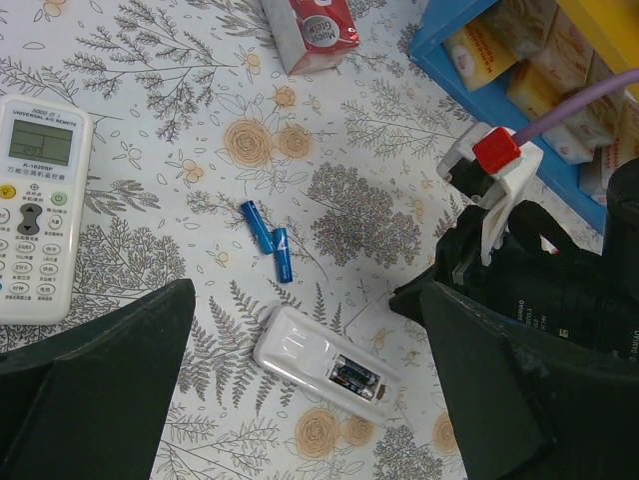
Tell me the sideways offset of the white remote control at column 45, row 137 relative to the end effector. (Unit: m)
0.156 m to the left
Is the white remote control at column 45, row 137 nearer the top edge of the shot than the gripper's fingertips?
yes
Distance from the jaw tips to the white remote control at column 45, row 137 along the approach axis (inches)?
4.4 in
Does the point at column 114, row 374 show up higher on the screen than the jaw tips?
no
